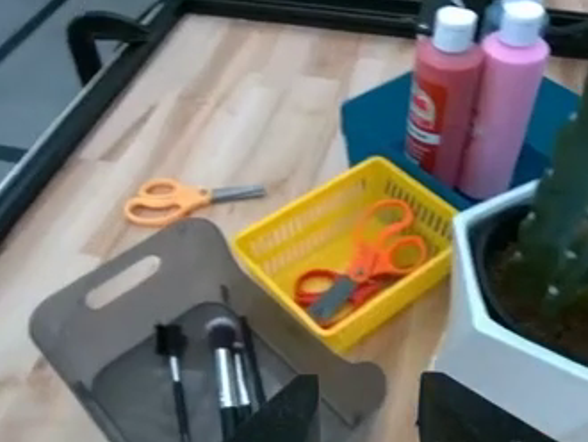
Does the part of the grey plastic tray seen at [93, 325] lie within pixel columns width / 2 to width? no
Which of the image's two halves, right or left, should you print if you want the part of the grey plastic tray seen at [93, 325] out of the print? right
